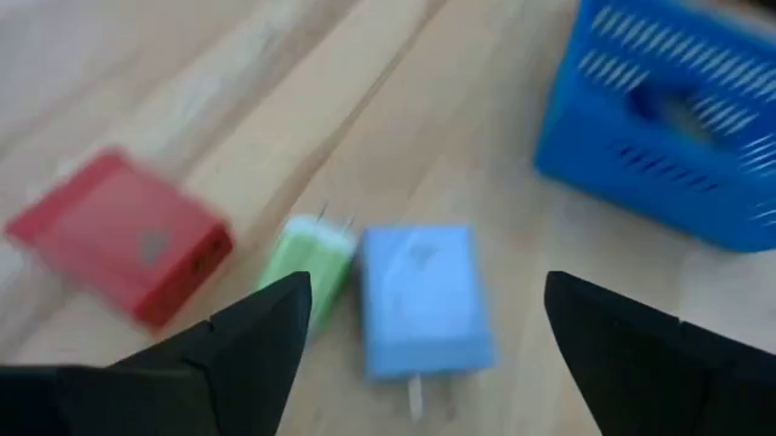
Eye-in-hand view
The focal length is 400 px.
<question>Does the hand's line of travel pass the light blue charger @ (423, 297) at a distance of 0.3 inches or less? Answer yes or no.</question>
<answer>no</answer>
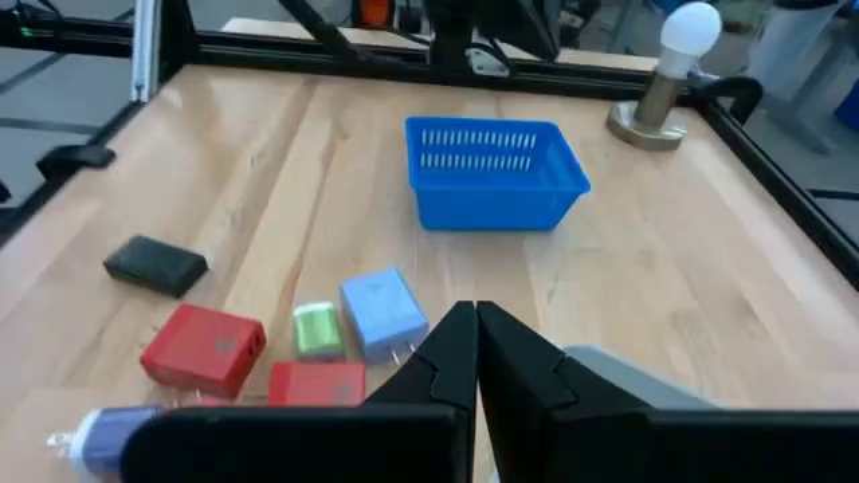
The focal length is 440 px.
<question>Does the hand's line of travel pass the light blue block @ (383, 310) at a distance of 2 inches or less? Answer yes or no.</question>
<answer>no</answer>
